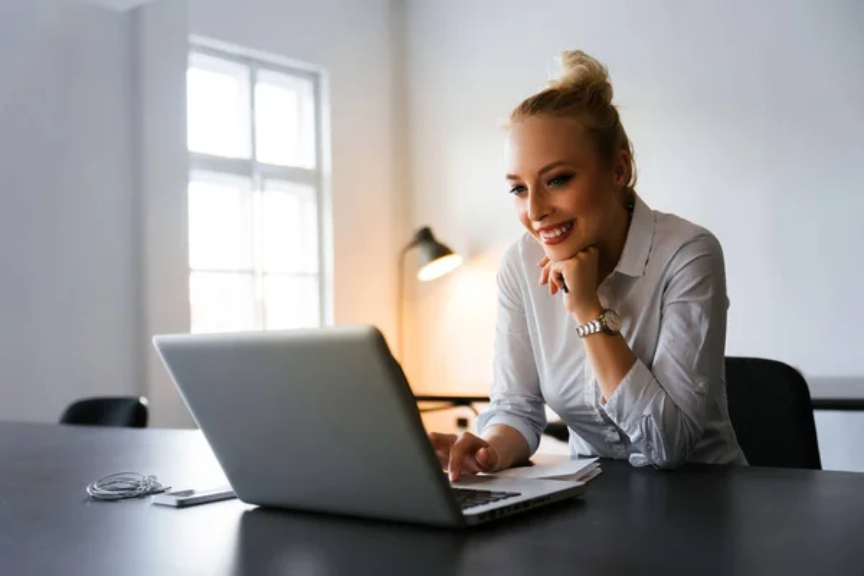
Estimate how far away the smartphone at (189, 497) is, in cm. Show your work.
Edge pixels: (152, 502), (235, 493)
Physical size across the view ≈ 10.5 cm
Size in the image = sqrt((235 - 152)^2 + (502 - 493)^2) = 83 px
Focal length ≈ 940 px
Depth = focal length * physical size / size in the image = 940 * 10.5 / 83 = 118.9 cm
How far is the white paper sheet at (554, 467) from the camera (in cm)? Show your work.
Edge pixels: (505, 470), (595, 473)
Physical size across the view ≈ 11.9 cm
Size in the image = sqrt((595 - 505)^2 + (473 - 470)^2) = 90 px
Depth = focal length * physical size / size in the image = 940 * 11.9 / 90 = 124.3 cm
